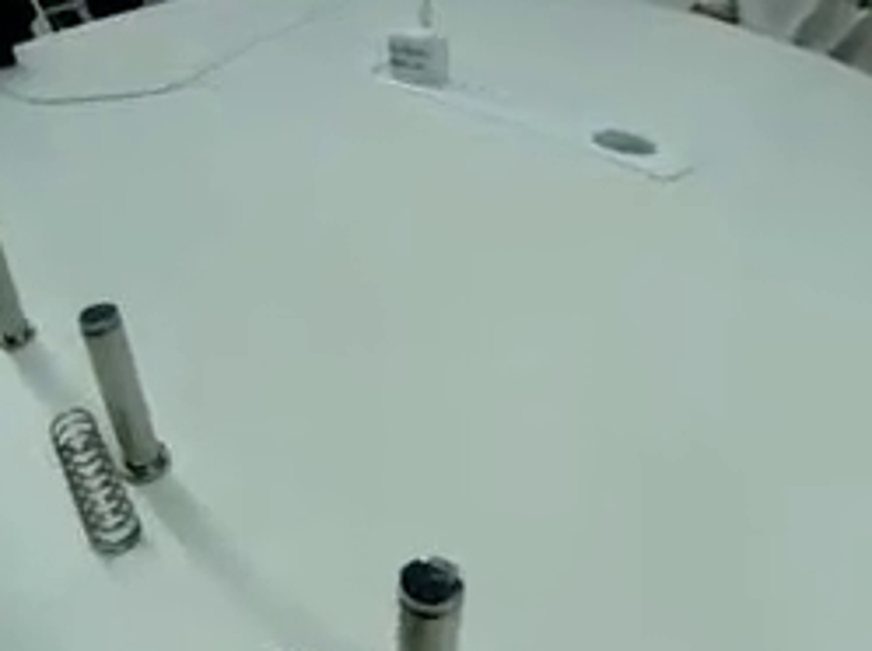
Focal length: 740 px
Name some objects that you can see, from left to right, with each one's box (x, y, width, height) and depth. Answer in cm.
1. metal coil spring: [49, 406, 91, 150]; 20.3 cm
2. metal cylindrical pin: [81, 301, 91, 182]; 18.7 cm

